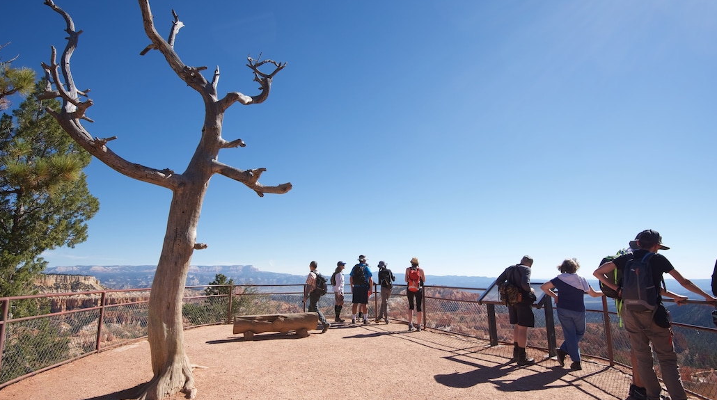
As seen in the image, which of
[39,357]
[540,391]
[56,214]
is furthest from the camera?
[56,214]

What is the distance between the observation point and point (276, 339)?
8390 mm

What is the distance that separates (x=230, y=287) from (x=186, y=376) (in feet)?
19.1

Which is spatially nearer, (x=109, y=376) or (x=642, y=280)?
(x=642, y=280)

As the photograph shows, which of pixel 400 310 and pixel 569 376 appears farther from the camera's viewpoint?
pixel 400 310

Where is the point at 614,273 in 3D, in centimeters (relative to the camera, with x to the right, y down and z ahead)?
(362, 103, 498)

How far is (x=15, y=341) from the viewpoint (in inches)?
317

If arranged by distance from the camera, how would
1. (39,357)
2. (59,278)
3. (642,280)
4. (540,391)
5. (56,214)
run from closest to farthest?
(642,280) < (540,391) < (39,357) < (56,214) < (59,278)

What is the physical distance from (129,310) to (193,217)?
21.5ft

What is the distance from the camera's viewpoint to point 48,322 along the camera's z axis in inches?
334

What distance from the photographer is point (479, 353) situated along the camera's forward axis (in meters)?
6.93

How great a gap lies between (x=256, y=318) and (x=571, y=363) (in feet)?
21.4

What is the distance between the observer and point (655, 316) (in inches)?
155

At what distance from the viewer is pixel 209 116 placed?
17.8ft

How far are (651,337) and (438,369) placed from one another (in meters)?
2.97

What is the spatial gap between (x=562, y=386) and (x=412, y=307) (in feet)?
15.2

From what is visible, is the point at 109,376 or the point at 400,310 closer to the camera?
the point at 109,376

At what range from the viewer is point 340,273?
10.8 meters

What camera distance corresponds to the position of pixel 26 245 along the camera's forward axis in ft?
34.3

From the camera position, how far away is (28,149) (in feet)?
26.1

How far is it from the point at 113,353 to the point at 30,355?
7.80ft

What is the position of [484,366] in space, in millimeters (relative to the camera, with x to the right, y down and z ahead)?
(2144, 2827, 5970)

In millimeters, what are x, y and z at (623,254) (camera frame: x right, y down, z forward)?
(3614, 742, 4804)
